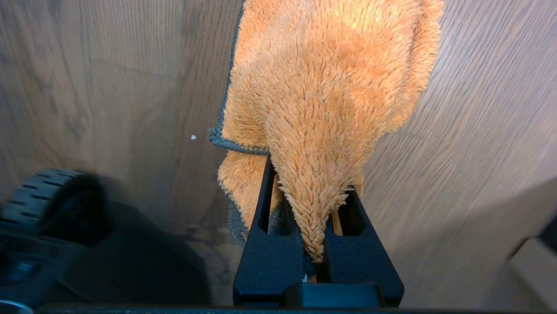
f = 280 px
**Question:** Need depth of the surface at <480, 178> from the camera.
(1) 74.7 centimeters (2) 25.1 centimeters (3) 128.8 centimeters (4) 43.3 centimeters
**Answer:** 4

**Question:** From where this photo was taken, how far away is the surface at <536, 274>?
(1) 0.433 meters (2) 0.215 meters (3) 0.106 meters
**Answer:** 1

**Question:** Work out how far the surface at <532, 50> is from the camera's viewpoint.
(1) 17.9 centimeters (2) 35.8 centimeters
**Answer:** 2

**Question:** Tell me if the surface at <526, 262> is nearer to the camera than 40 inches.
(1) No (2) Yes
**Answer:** 2

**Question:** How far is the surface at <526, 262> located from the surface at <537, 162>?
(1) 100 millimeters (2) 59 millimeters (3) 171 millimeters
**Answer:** 3

